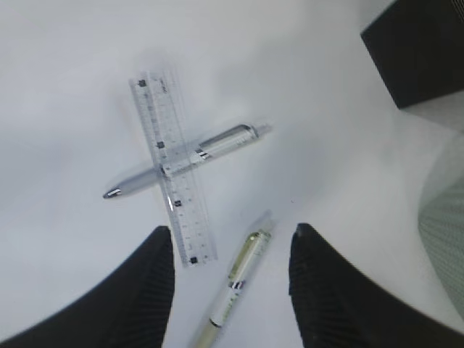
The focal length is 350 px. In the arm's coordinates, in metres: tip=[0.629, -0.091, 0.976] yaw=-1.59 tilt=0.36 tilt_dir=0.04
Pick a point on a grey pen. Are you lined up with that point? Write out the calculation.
Grey pen: pixel (241, 135)
Where the gripper would land: (230, 176)
Offset right in the picture ≈ 0.008 m
Offset up in the picture ≈ 0.034 m
Picture right, in the arm's axes = (cos(yaw), sin(yaw)) = (cos(-1.59), sin(-1.59)) = (-0.019, -1.000)
Picture up, in the arm's axes = (-sin(yaw), cos(yaw)) = (1.000, -0.019)
Move = offset right · picture right + offset up · picture up = 0.008 · (-0.019, -1.000) + 0.034 · (1.000, -0.019) = (0.034, -0.009) m
Goal = tip + move = (0.629, -0.091) + (0.034, -0.009) = (0.663, -0.100) m
Distance to move = √(0.034² + (-0.009)²) = 0.035 m
Lined up (within 0.02 m)? 0.035 ≥ 0.02, so no
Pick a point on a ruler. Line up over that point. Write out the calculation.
Ruler: pixel (156, 99)
Where the gripper would land: (230, 176)
Offset right in the picture ≈ -0.061 m
Offset up in the picture ≈ 0.064 m
Picture right, in the arm's axes = (cos(yaw), sin(yaw)) = (cos(-1.59), sin(-1.59)) = (-0.019, -1.000)
Picture up, in the arm's axes = (-sin(yaw), cos(yaw)) = (1.000, -0.019)
Move = offset right · picture right + offset up · picture up = -0.061 · (-0.019, -1.000) + 0.064 · (1.000, -0.019) = (0.065, 0.060) m
Goal = tip + move = (0.629, -0.091) + (0.065, 0.060) = (0.694, -0.031) m
Distance to move = √(0.065² + 0.060²) = 0.088 m
Lined up to begin with (within 0.02 m)? 0.088 ≥ 0.02, so no
